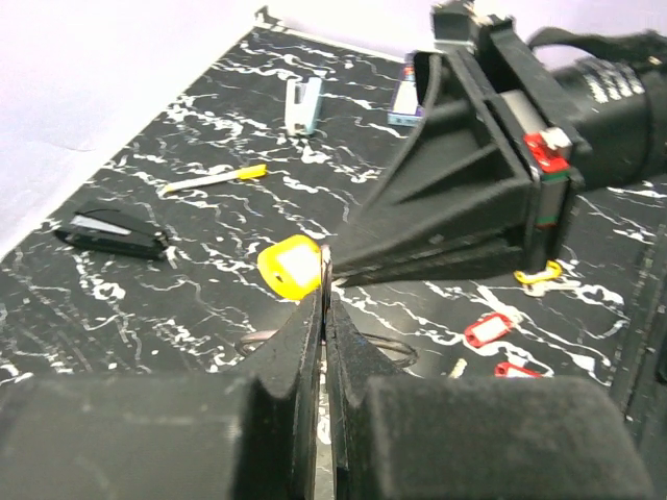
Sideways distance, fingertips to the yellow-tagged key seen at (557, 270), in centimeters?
Right: 24.9cm
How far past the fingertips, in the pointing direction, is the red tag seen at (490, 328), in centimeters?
12.5cm
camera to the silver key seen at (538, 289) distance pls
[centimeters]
43.0cm
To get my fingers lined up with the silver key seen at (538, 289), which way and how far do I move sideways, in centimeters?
Right: 22.6cm
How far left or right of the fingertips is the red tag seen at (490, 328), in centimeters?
Right: 16.6cm
